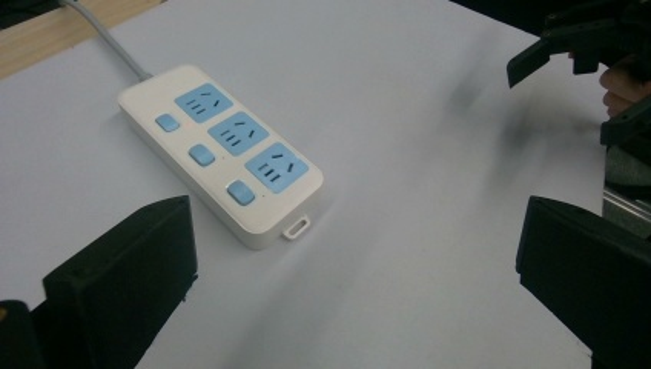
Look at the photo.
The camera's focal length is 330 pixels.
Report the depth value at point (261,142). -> 24.8 centimeters
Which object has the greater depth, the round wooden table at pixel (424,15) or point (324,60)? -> not in this picture
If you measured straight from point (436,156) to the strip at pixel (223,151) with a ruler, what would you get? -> 18.9 centimeters
